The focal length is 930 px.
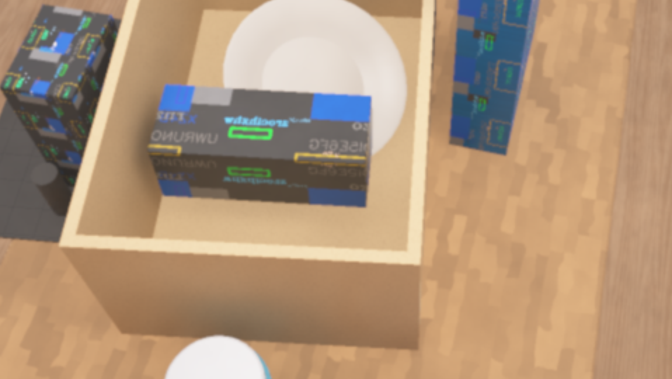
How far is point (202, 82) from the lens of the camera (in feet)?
3.147

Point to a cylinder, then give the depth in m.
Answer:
[52,188], 0.849 m

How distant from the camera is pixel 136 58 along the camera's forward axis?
0.799 metres

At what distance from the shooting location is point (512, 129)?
2.978 feet

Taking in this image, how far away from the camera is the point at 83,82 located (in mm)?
777

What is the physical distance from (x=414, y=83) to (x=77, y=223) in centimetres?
39.0

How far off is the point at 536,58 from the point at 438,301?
0.293 meters

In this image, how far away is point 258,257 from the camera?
0.668 meters

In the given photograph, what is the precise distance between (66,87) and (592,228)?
1.568ft

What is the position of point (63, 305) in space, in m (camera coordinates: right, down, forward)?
(-0.242, 0.103, 0.846)

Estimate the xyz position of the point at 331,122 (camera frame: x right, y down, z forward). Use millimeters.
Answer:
(-3, -57, 790)

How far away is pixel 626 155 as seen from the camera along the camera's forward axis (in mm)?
1890

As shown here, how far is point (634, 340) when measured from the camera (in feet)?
5.540

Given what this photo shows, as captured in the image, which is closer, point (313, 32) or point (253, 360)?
point (253, 360)

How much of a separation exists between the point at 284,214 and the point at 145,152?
13.9 cm

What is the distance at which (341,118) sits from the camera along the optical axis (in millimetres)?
792
